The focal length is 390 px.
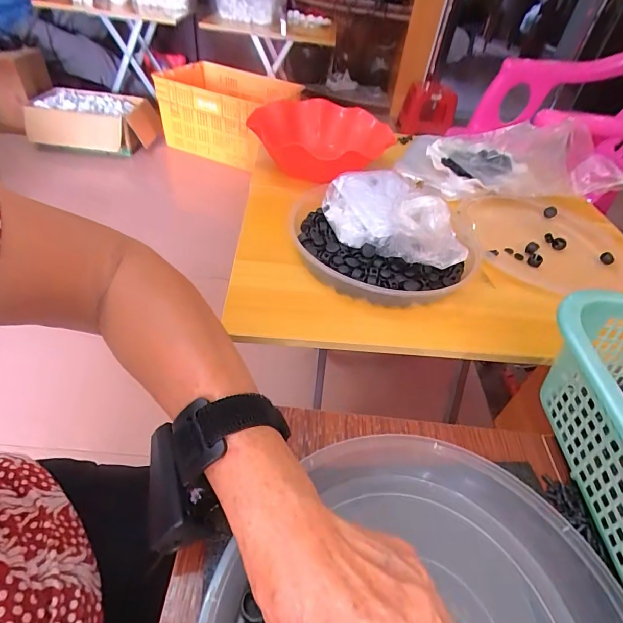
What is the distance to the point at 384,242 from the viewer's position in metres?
0.443

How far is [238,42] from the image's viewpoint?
212.4cm

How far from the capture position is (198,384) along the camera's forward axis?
0.714 feet

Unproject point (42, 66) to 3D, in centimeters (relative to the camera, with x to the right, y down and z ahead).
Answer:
(-117.2, -106.7, 169.5)

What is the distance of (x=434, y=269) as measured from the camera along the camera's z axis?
1.513ft

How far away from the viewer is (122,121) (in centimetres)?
164.6

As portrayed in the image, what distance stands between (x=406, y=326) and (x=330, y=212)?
18.1 centimetres

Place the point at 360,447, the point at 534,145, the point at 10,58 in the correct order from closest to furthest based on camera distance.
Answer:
the point at 360,447 < the point at 534,145 < the point at 10,58

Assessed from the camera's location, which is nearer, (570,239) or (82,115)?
(570,239)

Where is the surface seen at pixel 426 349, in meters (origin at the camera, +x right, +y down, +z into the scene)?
(0.118, 0.039, 0.400)

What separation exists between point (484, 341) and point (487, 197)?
312 millimetres

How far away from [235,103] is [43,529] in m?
1.654

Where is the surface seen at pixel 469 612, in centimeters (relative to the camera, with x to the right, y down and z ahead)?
(9.6, 18.3, 23.6)

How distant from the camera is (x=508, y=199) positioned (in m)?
0.608

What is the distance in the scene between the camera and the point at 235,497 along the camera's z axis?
0.188 meters

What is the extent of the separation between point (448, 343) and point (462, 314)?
55 millimetres

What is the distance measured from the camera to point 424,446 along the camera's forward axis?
0.894 feet

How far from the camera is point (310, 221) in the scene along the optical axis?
0.518 meters

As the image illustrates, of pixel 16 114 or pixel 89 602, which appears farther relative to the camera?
pixel 16 114

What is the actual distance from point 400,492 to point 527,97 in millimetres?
1387

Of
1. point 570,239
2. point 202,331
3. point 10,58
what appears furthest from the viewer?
point 10,58

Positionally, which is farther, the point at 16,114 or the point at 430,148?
the point at 16,114

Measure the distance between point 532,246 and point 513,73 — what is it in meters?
0.957
